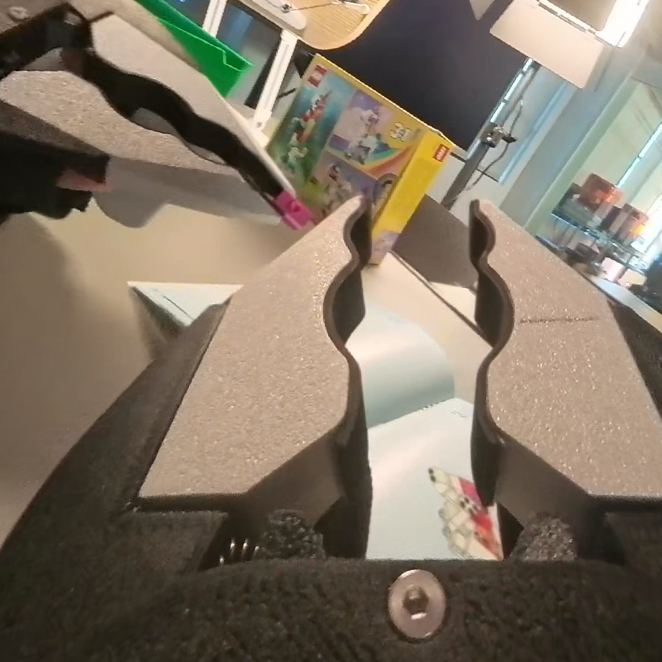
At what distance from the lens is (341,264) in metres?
0.106

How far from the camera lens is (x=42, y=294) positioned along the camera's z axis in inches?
9.58

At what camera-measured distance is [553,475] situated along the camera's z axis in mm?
66

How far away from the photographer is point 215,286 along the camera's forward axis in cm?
31.1

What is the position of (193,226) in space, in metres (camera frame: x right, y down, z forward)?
(-0.091, -0.077, 0.370)

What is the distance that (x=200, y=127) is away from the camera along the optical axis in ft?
0.687

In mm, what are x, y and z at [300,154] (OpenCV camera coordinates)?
(-29, -190, 527)

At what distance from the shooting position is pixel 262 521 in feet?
0.233

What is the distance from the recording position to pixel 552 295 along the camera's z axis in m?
0.091

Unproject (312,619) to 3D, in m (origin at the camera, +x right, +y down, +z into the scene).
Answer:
(-0.001, 0.027, 0.055)

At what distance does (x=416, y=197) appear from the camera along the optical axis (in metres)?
0.472

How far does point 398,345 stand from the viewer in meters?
0.328
